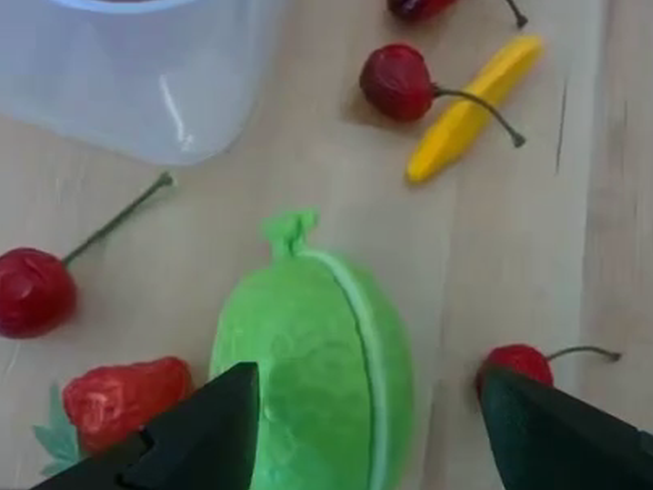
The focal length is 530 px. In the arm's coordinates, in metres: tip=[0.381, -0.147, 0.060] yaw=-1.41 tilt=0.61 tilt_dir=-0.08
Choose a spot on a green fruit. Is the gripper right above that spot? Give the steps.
Green fruit: pixel (320, 395)
Going straight down, the gripper lands at: (367, 388)
Gap right in the image ≈ -0.010 m
Gap up in the image ≈ -0.001 m
Image right, in the arm's axes = (cos(yaw), sin(yaw)) = (cos(-1.41), sin(-1.41)) = (0.160, -0.987)
Image up, in the arm's axes = (-sin(yaw), cos(yaw)) = (0.987, 0.160)
Move = gap right × image right + gap up × image up = -0.010 × (0.160, -0.987) + (-0.001) × (0.987, 0.160) = (-0.003, 0.010) m
New position = tip + move = (0.381, -0.147) + (-0.003, 0.010) = (0.378, -0.137) m
Distance to move = √((-0.003)² + 0.010²) = 0.010 m
Lined up (within 0.02 m)? 0.010 < 0.02, so yes
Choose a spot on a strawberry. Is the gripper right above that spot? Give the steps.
Strawberry: pixel (119, 401)
Going straight down, the gripper lands at: (367, 388)
Gap right in the image ≈ -0.056 m
Gap up in the image ≈ -0.002 m
Image right, in the arm's axes = (cos(yaw), sin(yaw)) = (cos(-1.41), sin(-1.41)) = (0.160, -0.987)
Image up, in the arm's axes = (-sin(yaw), cos(yaw)) = (0.987, 0.160)
Move = gap right × image right + gap up × image up = -0.056 × (0.160, -0.987) + (-0.002) × (0.987, 0.160) = (-0.011, 0.055) m
New position = tip + move = (0.381, -0.147) + (-0.011, 0.055) = (0.370, -0.092) m
Distance to move = √((-0.011)² + 0.055²) = 0.056 m
Lined up (within 0.02 m)? 0.056 ≥ 0.02, so no
